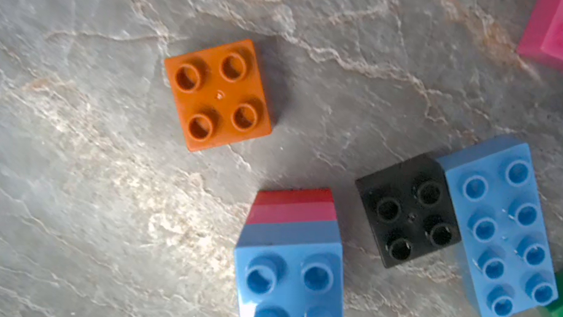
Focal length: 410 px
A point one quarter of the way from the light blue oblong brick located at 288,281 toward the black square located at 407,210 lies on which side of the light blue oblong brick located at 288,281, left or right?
Right

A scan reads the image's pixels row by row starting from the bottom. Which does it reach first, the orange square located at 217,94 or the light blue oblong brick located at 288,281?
The light blue oblong brick

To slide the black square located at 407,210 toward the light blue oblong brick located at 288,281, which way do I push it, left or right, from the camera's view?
Left

